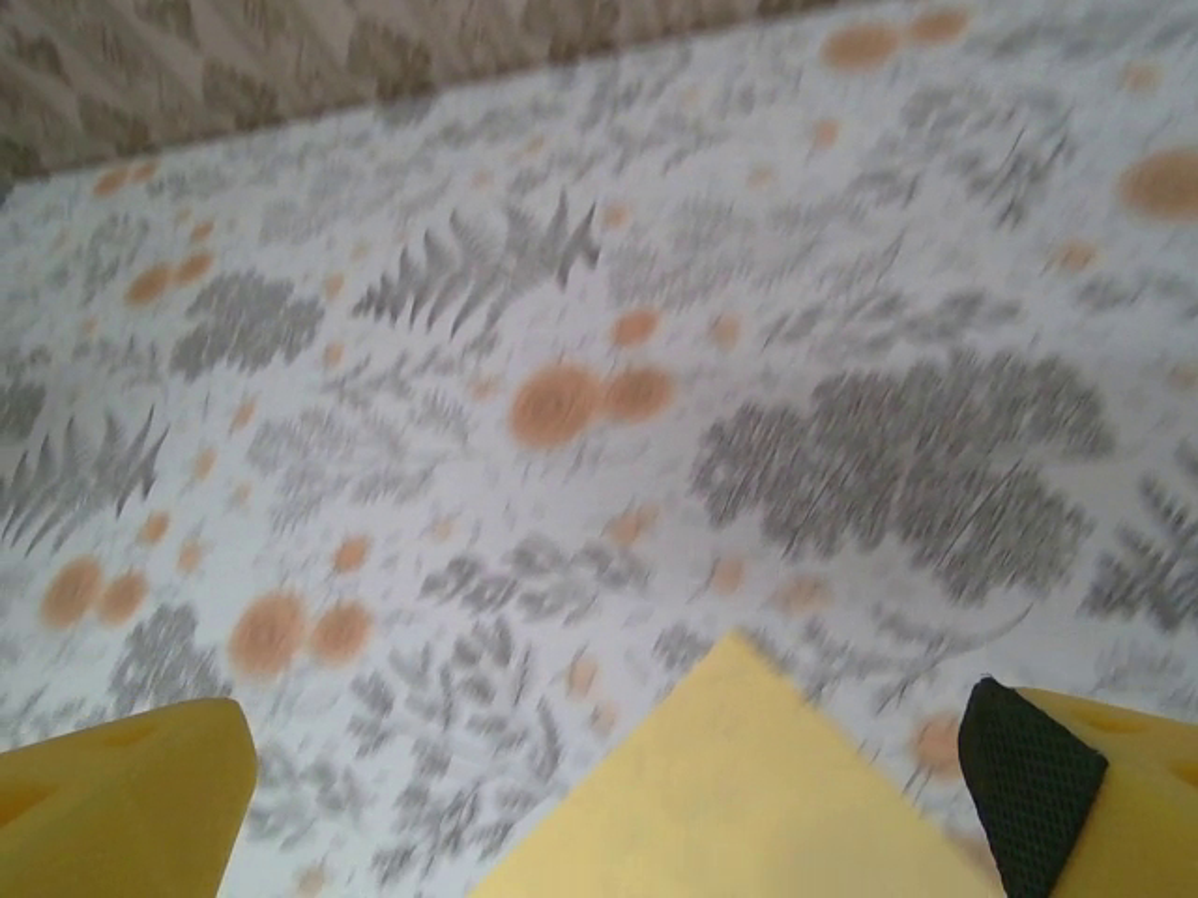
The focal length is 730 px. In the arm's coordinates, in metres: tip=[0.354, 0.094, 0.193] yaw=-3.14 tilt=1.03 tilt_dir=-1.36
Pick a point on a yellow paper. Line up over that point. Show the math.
Yellow paper: at (734, 796)
Spot straight below the gripper: (788, 831)
Gap right in the image ≈ -0.017 m
Gap up in the image ≈ 0.012 m
Image right, in the arm's axes = (cos(yaw), sin(yaw)) = (cos(-3.14), sin(-3.14)) = (-1.000, -0.002)
Image up, in the arm's axes = (-sin(yaw), cos(yaw)) = (0.002, -1.000)
Move = gap right × image right + gap up × image up = -0.017 × (-1.000, -0.002) + 0.012 × (0.002, -1.000) = (0.017, -0.012) m
Goal = tip + move = (0.354, 0.094) + (0.017, -0.012) = (0.371, 0.082) m
Distance to move = √(0.017² + (-0.012)²) = 0.021 m
Lined up before the move (within 0.02 m)? 0.021 ≥ 0.02, so no
